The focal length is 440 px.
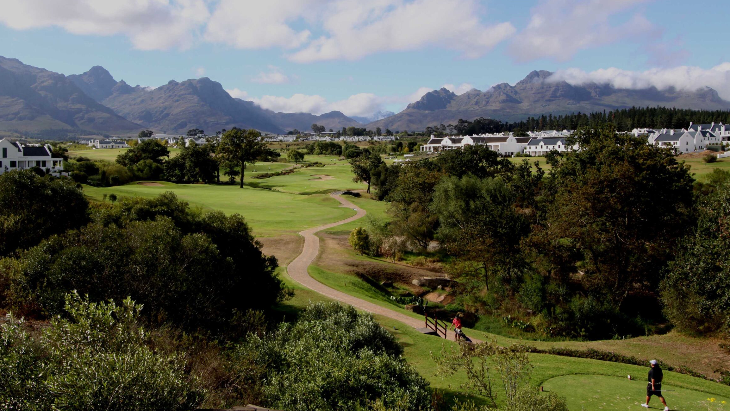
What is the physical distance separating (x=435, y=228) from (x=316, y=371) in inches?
1307

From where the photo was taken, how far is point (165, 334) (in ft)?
35.3

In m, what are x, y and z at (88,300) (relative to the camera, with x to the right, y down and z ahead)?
(-5.44, 1.86, 8.70)

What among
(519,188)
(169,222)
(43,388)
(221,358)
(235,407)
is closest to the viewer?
(43,388)

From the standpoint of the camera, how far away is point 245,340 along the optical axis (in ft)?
42.6

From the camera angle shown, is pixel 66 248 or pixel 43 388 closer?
pixel 43 388

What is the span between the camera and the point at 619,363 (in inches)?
639

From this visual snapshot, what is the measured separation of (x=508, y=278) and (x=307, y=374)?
74.9ft

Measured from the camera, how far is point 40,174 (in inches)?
2204

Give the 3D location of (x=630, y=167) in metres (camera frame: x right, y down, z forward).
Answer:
(14.96, -2.11, 24.71)

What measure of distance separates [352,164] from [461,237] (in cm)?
4232

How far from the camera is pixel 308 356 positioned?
36.2 ft

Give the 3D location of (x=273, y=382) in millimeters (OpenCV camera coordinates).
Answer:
(-2109, 4100, 10244)

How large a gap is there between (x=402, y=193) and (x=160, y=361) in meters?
40.9

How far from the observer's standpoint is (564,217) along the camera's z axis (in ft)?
86.6

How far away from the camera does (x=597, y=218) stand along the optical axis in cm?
2555

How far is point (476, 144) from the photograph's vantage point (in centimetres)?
6194

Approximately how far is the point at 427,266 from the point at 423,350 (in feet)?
67.1

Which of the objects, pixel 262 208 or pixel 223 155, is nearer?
pixel 262 208

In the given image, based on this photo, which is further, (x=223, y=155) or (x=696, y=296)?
(x=223, y=155)

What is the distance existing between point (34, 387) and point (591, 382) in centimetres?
1403

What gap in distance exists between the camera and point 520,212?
37506 mm

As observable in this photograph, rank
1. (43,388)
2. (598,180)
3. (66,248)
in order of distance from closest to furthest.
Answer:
(43,388) → (66,248) → (598,180)
